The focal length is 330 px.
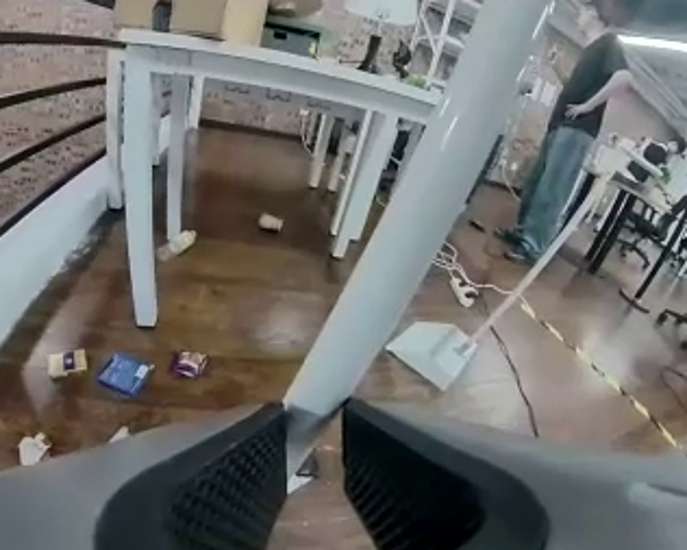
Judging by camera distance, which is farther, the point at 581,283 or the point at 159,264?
the point at 581,283

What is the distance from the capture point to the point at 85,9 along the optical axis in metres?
2.011

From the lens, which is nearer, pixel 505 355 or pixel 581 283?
pixel 505 355

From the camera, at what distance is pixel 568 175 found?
1792 mm

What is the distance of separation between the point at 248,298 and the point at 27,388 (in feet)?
2.334

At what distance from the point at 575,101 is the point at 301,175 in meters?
1.950

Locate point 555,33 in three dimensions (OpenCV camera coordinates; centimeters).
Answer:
(290.2, -308.8, 333.0)

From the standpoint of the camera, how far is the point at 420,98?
2.146 feet

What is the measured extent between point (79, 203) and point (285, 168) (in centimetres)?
166.8

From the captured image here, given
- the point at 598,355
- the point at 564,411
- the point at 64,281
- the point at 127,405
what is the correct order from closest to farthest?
the point at 127,405
the point at 64,281
the point at 564,411
the point at 598,355

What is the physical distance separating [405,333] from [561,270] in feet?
5.880

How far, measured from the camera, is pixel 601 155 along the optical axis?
2272 mm

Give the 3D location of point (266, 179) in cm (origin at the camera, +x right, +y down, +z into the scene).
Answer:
(-53.0, -66.5, 216.2)

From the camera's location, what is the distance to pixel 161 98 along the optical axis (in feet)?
6.301

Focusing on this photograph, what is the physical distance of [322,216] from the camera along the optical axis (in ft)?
6.110

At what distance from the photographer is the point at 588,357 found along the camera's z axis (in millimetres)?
1367

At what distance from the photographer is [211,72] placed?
1.764ft
